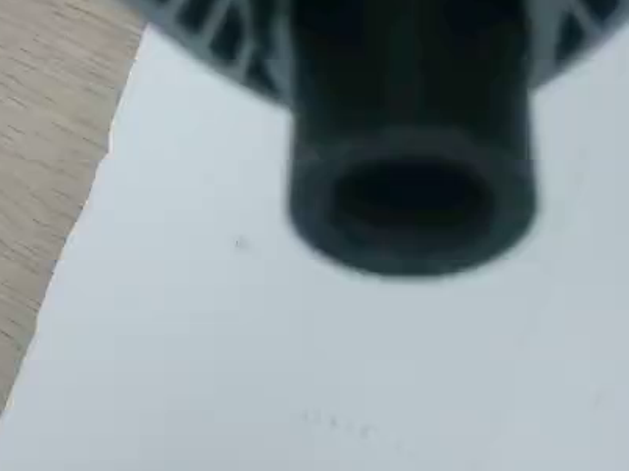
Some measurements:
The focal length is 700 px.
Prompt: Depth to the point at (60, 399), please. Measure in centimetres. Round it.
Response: 24 cm

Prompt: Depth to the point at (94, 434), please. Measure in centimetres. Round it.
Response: 24 cm

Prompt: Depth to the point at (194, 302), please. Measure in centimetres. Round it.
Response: 24 cm

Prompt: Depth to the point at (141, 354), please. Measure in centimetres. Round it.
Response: 24 cm

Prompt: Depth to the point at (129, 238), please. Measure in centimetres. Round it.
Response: 24 cm

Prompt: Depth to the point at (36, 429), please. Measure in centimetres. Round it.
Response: 24 cm

